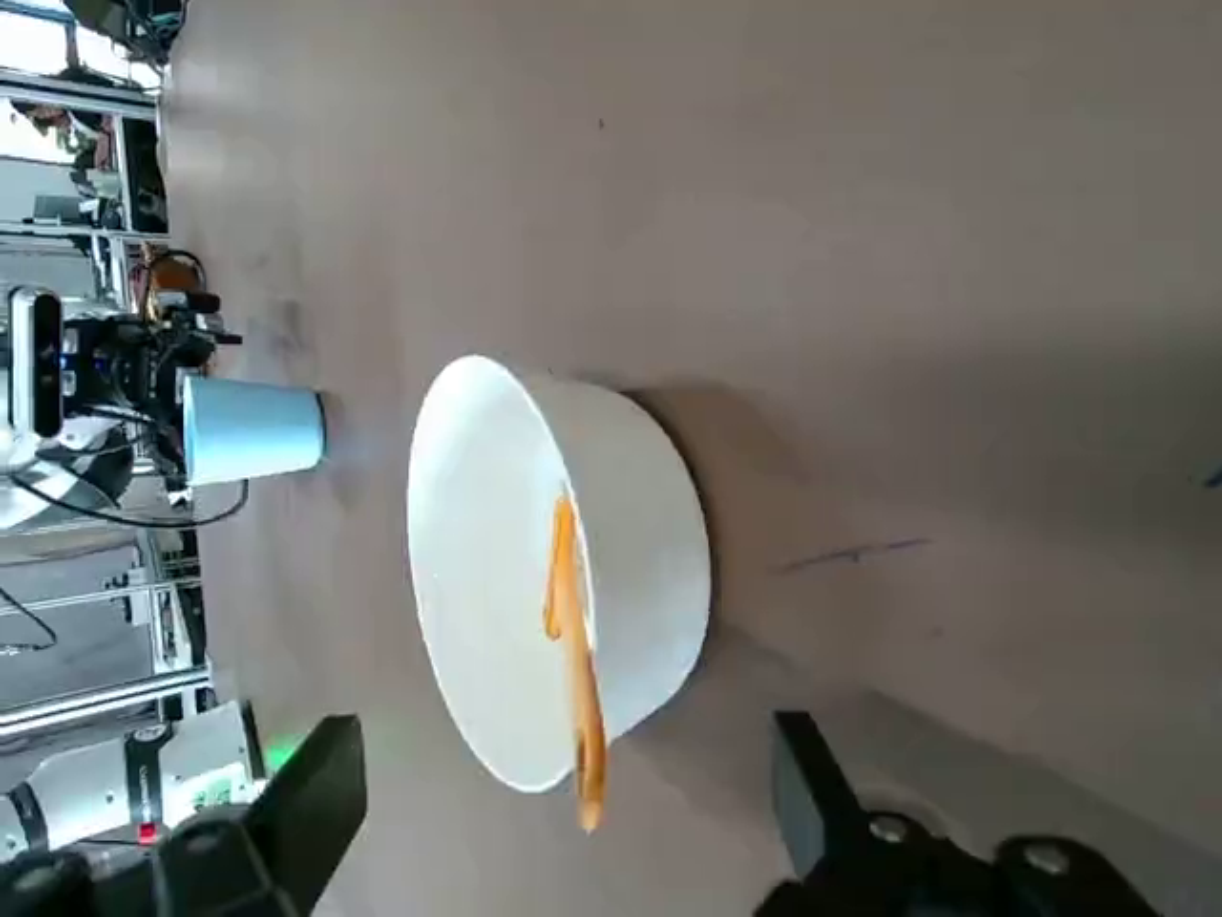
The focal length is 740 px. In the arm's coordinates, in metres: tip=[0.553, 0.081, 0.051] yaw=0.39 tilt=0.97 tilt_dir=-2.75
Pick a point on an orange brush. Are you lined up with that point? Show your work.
Orange brush: pixel (579, 669)
Spot straight below the gripper: (753, 664)
Gap right in the picture ≈ 0.003 m
Gap up in the picture ≈ 0.013 m
Picture right, in the arm's axes = (cos(yaw), sin(yaw)) = (cos(0.39), sin(0.39)) = (0.925, 0.380)
Picture up, in the arm's axes = (-sin(yaw), cos(yaw)) = (-0.380, 0.925)
Move = gap right * picture right + gap up * picture up = 0.003 * (0.925, 0.380) + 0.013 * (-0.380, 0.925) = (-0.002, 0.013) m
Target = tip + move = (0.553, 0.081) + (-0.002, 0.013) = (0.551, 0.094) m
Length of the move = sqrt((-0.002)^2 + 0.013^2) = 0.013 m
Lined up (within 0.02 m)? 0.013 < 0.02, so yes
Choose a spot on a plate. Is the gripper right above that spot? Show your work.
Plate: pixel (661, 553)
Spot straight below the gripper: (753, 664)
Gap right in the picture ≈ -0.007 m
Gap up in the picture ≈ 0.030 m
Picture right, in the arm's axes = (cos(yaw), sin(yaw)) = (cos(0.39), sin(0.39)) = (0.925, 0.380)
Picture up, in the arm's axes = (-sin(yaw), cos(yaw)) = (-0.380, 0.925)
Move = gap right * picture right + gap up * picture up = -0.007 * (0.925, 0.380) + 0.030 * (-0.380, 0.925) = (-0.018, 0.025) m
Target = tip + move = (0.553, 0.081) + (-0.018, 0.025) = (0.535, 0.106) m
Length of the move = sqrt((-0.018)^2 + 0.025^2) = 0.031 m
Lined up (within 0.02 m)? 0.031 >= 0.02, so no
